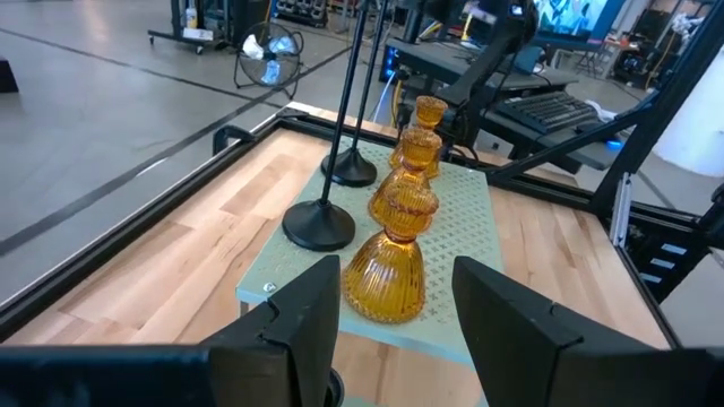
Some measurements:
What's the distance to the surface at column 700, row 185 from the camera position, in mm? 2368 mm
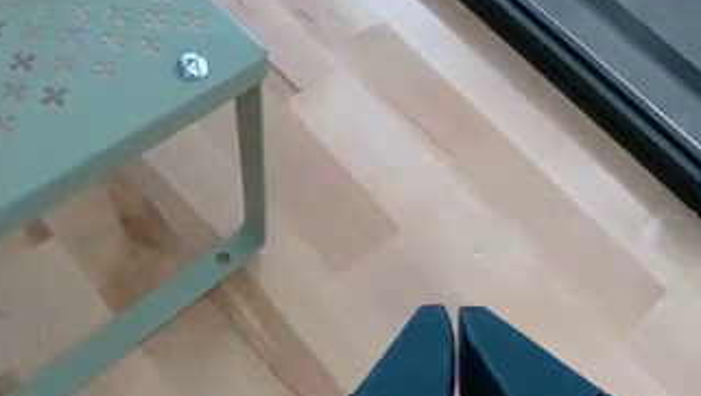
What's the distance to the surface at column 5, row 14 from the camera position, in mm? 224 mm
